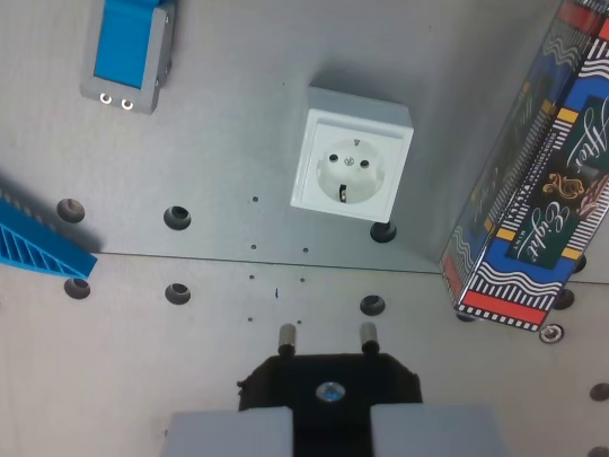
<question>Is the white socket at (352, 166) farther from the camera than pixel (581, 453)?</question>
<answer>no</answer>
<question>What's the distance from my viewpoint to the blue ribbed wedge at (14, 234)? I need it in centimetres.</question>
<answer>43.1 cm</answer>
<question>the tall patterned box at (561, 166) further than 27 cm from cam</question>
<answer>yes</answer>
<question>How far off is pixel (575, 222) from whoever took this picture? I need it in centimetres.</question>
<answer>39.4 cm</answer>
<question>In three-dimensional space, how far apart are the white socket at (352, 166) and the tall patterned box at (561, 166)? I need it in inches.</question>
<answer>4.6 in</answer>
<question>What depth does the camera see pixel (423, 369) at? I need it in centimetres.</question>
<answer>51.2 cm</answer>
